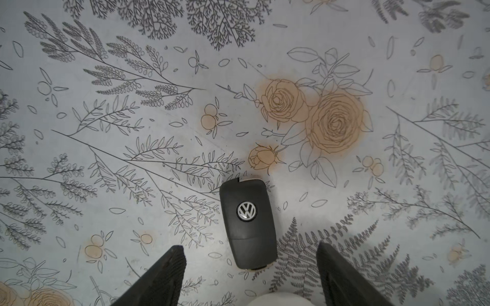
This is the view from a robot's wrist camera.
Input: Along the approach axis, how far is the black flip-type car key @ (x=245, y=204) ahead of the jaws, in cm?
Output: 2.4 centimetres
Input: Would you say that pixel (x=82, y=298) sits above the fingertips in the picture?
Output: no
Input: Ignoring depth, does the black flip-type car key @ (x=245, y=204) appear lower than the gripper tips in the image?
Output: no
